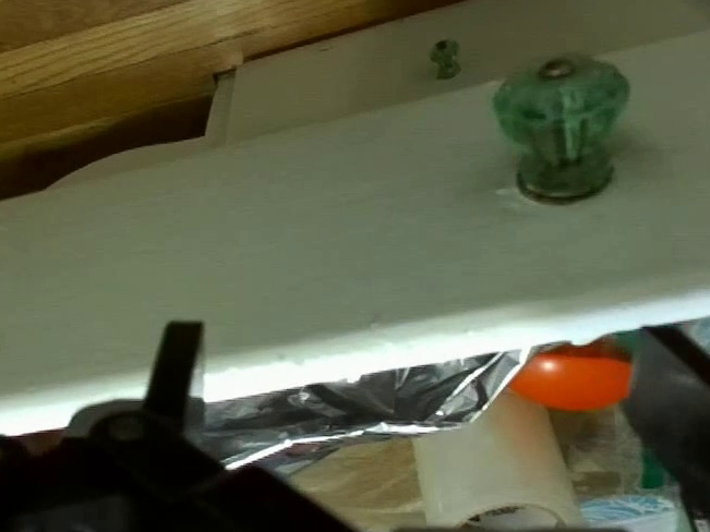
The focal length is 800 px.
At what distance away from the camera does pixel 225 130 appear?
80.1 centimetres

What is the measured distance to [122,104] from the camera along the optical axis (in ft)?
3.12

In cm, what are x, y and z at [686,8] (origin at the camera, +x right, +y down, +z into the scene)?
(30.1, -23.8, 77.5)

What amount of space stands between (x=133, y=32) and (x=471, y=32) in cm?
38.0

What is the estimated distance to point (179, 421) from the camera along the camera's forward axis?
12.1cm

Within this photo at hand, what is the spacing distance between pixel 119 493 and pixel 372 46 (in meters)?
0.81

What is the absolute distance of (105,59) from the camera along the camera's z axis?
916 mm

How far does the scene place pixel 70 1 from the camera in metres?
0.87

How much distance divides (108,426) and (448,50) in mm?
693

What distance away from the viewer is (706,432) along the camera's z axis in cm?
14.0

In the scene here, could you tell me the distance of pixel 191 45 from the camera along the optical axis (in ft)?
3.01

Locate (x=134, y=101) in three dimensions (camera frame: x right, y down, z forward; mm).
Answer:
(-269, -201, 951)

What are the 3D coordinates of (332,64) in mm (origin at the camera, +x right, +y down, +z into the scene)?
(-26, -215, 855)

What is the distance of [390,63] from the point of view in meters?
0.82

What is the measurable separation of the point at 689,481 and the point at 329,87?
707 mm

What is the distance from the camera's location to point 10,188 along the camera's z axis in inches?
39.82
